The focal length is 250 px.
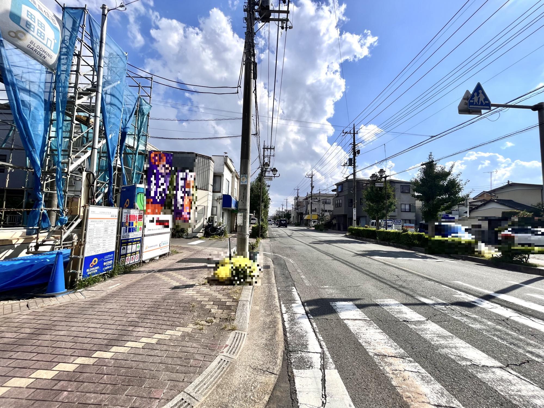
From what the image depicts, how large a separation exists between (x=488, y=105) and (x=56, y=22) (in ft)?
50.2

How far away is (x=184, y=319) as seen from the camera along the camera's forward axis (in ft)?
13.1

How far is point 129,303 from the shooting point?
4621mm

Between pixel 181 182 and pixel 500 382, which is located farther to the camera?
pixel 181 182

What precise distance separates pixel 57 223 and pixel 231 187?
74.0 ft

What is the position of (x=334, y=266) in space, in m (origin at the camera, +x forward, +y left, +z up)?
(9.22, -2.31, -2.31)

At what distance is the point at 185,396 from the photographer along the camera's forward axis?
7.43 ft

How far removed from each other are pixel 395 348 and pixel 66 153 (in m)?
13.5

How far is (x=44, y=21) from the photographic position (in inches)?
306

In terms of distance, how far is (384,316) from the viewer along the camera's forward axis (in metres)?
4.39

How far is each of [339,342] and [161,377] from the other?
2.28m

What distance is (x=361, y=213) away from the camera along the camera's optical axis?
155 feet

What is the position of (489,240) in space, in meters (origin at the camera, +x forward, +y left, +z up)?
(12.62, -11.02, -1.85)

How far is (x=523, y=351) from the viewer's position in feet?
10.6

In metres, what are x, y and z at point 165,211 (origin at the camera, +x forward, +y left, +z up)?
(10.21, 4.37, -0.32)

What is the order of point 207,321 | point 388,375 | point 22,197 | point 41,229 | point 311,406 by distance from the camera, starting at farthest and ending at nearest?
1. point 22,197
2. point 41,229
3. point 207,321
4. point 388,375
5. point 311,406

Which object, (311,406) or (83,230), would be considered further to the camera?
(83,230)

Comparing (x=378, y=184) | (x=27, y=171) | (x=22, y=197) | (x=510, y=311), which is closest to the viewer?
(x=510, y=311)

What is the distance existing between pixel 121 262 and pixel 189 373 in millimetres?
5383

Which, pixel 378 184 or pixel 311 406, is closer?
pixel 311 406

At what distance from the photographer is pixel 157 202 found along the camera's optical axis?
32.5 feet

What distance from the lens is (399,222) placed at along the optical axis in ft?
85.3

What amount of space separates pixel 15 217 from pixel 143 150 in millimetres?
8344
